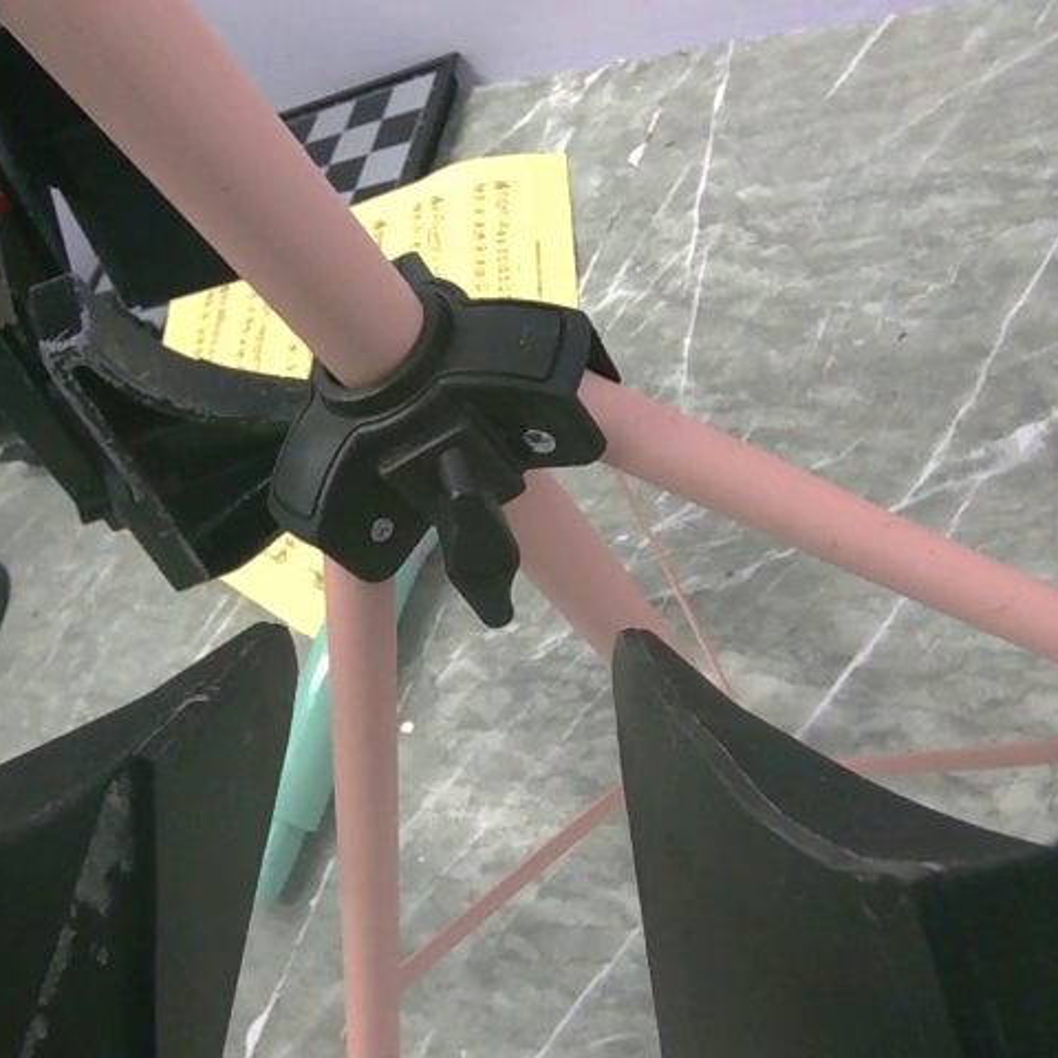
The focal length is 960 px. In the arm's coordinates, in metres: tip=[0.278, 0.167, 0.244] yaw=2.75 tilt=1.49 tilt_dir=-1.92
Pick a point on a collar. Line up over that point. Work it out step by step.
Collar: pixel (437, 430)
Where the gripper would land: (800, 936)
Error right in the image ≈ 0.007 m (measured in the arm's xy plane; from this camera angle, the point appears left of the landing spot)
Error up in the image ≈ 0.029 m
Image right, in the arm's axes = (cos(yaw), sin(yaw)) = (cos(2.75), sin(2.75)) = (-0.924, 0.382)
Image up, in the arm's axes = (-sin(yaw), cos(yaw)) = (-0.382, -0.924)
Move = error right · image right + error up · image up = 0.007 · (-0.924, 0.382) + 0.029 · (-0.382, -0.924) = (-0.018, -0.024) m
Target = tip + move = (0.278, 0.167) + (-0.018, -0.024) = (0.260, 0.143) m
Distance to move = √((-0.018)² + (-0.024)²) = 0.030 m
Lined up before the move (within 0.02 m)? 0.030 ≥ 0.02, so no
